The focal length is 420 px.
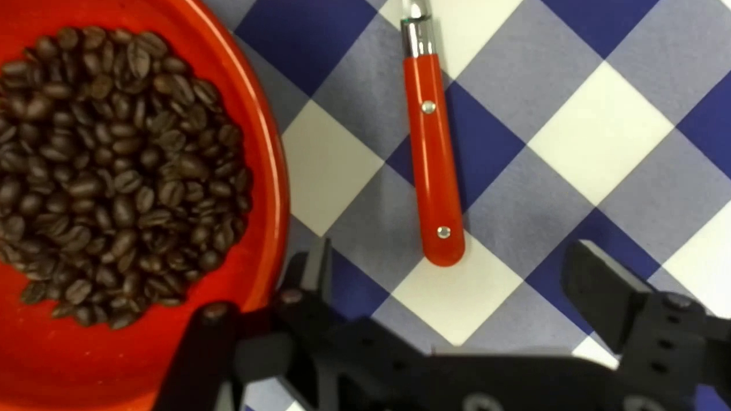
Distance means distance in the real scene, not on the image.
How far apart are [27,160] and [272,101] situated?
96 mm

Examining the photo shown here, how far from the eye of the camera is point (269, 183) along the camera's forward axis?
5.02 inches

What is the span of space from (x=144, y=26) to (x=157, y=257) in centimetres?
8.7

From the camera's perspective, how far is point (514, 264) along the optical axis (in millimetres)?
188

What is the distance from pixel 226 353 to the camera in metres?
0.091

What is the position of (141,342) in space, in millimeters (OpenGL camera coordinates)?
(-90, -55, -170)

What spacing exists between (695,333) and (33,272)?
223 mm

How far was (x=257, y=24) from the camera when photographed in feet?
0.554

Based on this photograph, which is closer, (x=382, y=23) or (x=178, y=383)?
(x=178, y=383)

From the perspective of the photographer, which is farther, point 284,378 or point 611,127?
point 611,127

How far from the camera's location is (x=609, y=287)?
0.432 ft

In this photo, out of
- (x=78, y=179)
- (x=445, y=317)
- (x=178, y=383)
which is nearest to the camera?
(x=178, y=383)

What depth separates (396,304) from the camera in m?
0.192

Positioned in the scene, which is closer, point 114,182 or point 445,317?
point 114,182

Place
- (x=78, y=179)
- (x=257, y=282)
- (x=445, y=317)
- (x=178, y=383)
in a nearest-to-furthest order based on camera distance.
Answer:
1. (x=178, y=383)
2. (x=257, y=282)
3. (x=78, y=179)
4. (x=445, y=317)

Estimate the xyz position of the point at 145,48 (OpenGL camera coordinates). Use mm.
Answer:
(-80, 57, -154)

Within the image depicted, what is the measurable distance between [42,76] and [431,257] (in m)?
0.167

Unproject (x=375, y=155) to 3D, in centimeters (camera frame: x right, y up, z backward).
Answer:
(0.4, 2.1, -17.9)

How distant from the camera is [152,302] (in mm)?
177

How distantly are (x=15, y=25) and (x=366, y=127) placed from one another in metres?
0.135

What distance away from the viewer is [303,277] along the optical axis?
12.7cm

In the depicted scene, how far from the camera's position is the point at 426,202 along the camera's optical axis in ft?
0.558

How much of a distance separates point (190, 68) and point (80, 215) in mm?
72
